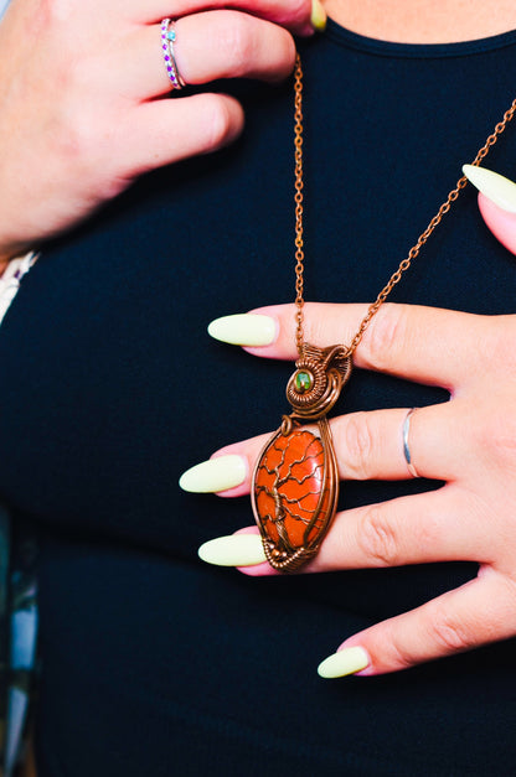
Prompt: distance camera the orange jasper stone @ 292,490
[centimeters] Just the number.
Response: 31.5

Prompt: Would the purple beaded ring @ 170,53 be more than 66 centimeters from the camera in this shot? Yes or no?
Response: No

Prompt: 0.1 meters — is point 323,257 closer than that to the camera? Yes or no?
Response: No

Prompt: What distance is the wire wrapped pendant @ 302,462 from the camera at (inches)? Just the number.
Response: 12.4

